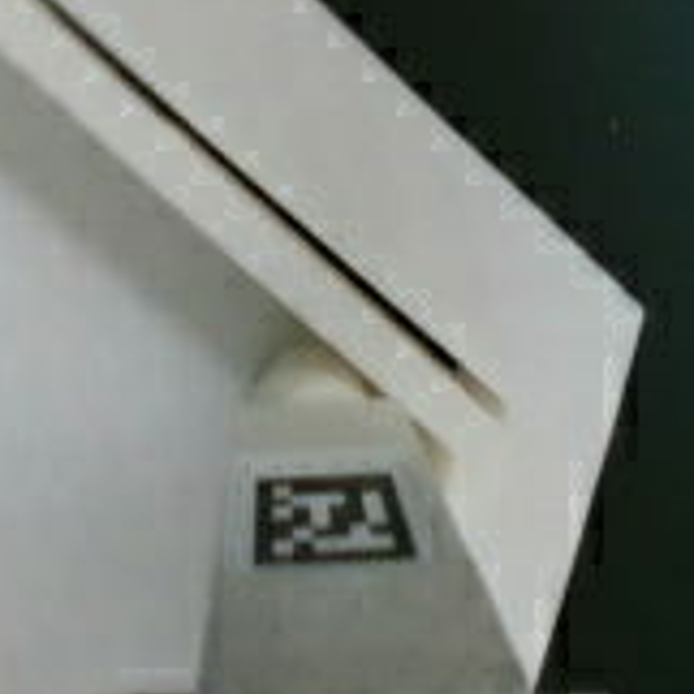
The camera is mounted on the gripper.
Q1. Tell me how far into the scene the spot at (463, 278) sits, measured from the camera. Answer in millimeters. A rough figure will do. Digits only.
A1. 126

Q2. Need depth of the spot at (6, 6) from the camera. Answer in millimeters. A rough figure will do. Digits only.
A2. 110

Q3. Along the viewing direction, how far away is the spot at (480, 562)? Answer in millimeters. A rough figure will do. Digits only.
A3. 132

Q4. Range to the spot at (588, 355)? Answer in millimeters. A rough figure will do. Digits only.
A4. 131

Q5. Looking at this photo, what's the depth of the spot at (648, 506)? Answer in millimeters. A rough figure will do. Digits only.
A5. 167

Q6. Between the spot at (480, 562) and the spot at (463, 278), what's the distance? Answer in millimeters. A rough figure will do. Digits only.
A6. 31

